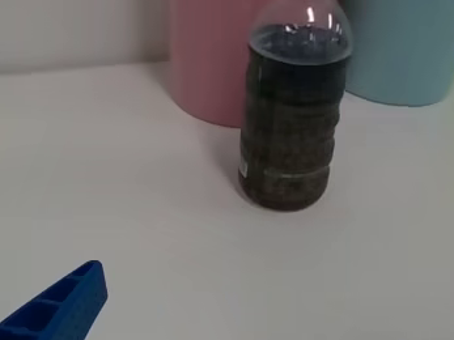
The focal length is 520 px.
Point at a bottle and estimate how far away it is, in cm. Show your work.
Location: (297, 59)
Edge pixels: (249, 67), (344, 84)
Span in the image = sqrt((344 - 249)**2 + (84 - 67)**2) = 97 px
Real span ~ 6.3 cm
Depth = focal length * real span / span in the image = 520 * 6.3 / 97 = 33.8 cm
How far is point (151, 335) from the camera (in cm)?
26.5
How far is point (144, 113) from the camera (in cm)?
47.3
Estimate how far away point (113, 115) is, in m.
0.462
